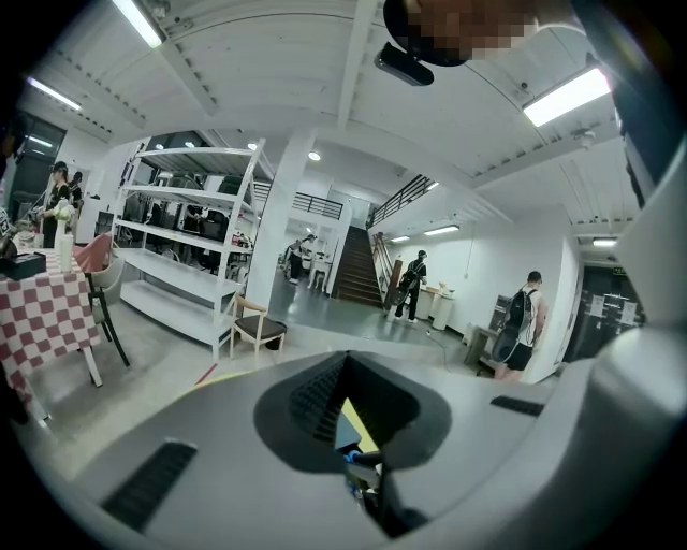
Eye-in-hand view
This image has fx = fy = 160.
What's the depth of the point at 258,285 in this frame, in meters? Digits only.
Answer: 1.575
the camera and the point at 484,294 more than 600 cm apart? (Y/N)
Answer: N
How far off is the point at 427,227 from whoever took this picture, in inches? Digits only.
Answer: 155.6
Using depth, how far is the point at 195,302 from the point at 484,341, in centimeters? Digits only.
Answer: 428.4
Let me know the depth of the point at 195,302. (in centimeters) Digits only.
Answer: 158.8
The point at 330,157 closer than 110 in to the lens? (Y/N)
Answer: N
